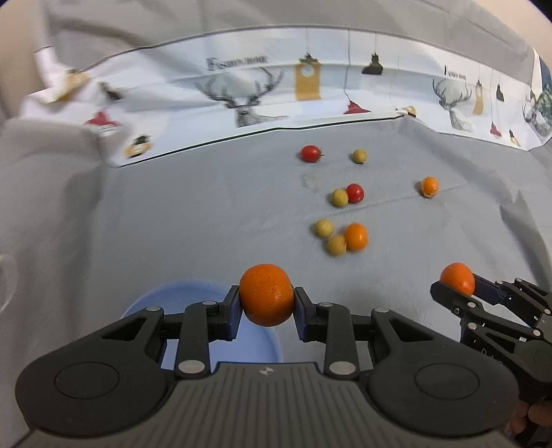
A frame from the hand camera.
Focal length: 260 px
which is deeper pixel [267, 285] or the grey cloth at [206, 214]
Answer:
the grey cloth at [206, 214]
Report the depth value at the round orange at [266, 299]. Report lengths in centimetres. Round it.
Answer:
13cm
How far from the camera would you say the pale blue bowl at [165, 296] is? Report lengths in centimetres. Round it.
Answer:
28cm
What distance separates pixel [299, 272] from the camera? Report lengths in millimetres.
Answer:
332mm
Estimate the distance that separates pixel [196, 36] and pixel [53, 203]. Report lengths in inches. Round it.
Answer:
16in
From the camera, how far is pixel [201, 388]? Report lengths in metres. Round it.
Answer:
0.05m
